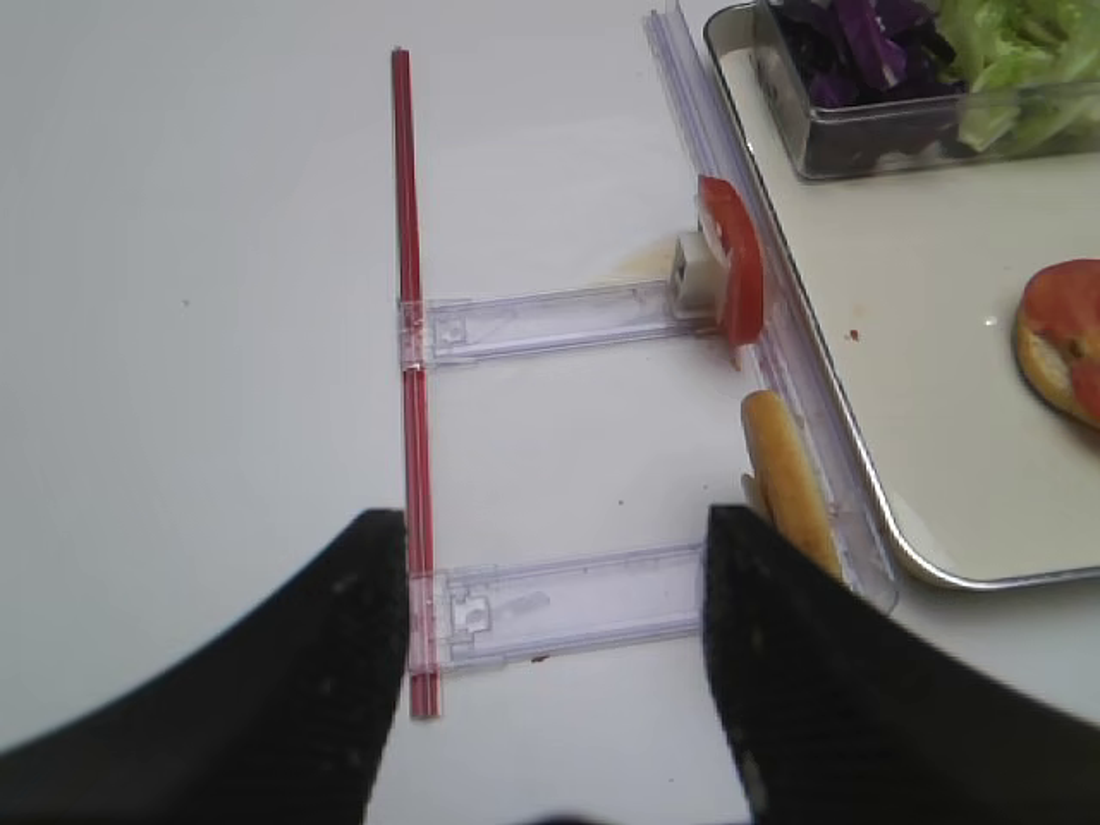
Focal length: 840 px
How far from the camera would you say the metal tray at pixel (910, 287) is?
The camera is separated from the metal tray at pixel (910, 287) by 16.4 inches.
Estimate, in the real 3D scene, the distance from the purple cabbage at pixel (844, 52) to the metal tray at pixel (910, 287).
The estimated distance from the metal tray at pixel (910, 287) to the purple cabbage at pixel (844, 52) is 5.5 inches.
